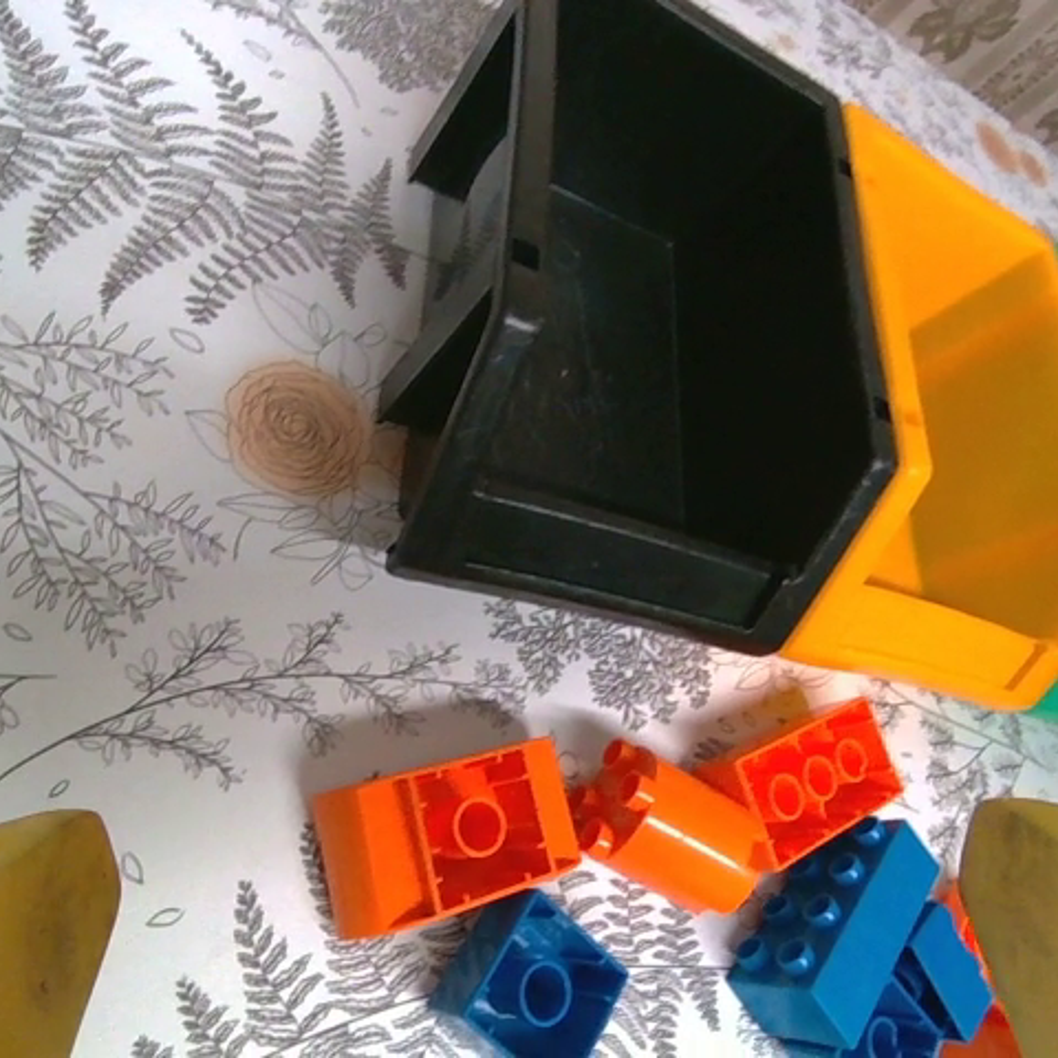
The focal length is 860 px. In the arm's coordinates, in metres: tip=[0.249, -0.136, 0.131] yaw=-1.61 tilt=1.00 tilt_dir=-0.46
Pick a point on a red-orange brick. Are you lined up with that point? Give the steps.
Red-orange brick: at (446, 838)
Spot straight below the gripper: (253, 883)
Offset right in the image: about 0.037 m
Offset up in the image: about 0.008 m
Image right, in the arm's axes = (cos(yaw), sin(yaw)) = (cos(-1.61), sin(-1.61)) = (-0.039, -0.999)
Image up, in the arm's axes = (-sin(yaw), cos(yaw)) = (0.999, -0.039)
Move = offset right * image right + offset up * image up = 0.037 * (-0.039, -0.999) + 0.008 * (0.999, -0.039) = (0.007, -0.037) m
New position = tip + move = (0.249, -0.136) + (0.007, -0.037) = (0.256, -0.173) m
Length of the move = sqrt(0.007^2 + (-0.037)^2) = 0.038 m
Lined up (within 0.02 m)? 0.038 >= 0.02, so no
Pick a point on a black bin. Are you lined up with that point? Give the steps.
Black bin: at (671, 331)
Spot straight below the gripper: (253, 883)
Offset right in the image: about 0.129 m
Offset up in the image: about 0.188 m
Image right, in the arm's axes = (cos(yaw), sin(yaw)) = (cos(-1.61), sin(-1.61)) = (-0.039, -0.999)
Image up, in the arm's axes = (-sin(yaw), cos(yaw)) = (0.999, -0.039)
Move = offset right * image right + offset up * image up = 0.129 * (-0.039, -0.999) + 0.188 * (0.999, -0.039) = (0.183, -0.136) m
New position = tip + move = (0.249, -0.136) + (0.183, -0.136) = (0.432, -0.272) m
Length of the move = sqrt(0.183^2 + (-0.136)^2) = 0.228 m
Lined up (within 0.02 m)? 0.228 >= 0.02, so no
